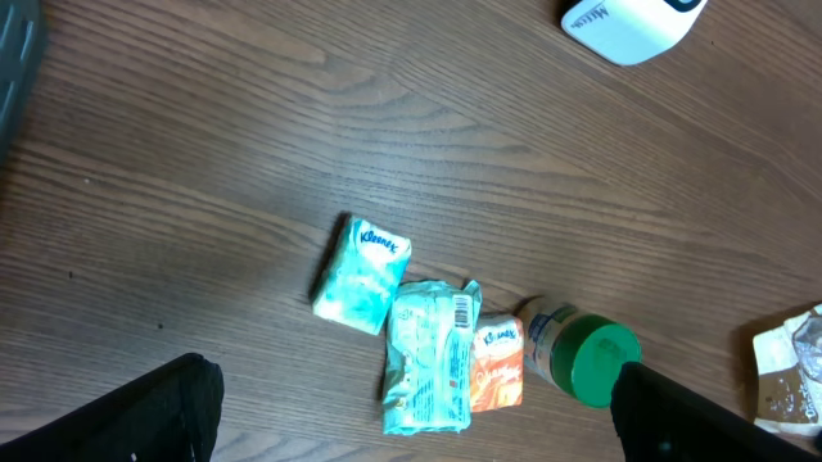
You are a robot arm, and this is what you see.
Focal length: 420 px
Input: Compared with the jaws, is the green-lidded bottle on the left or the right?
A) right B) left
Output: A)
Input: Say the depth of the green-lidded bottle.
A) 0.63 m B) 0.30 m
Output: B)
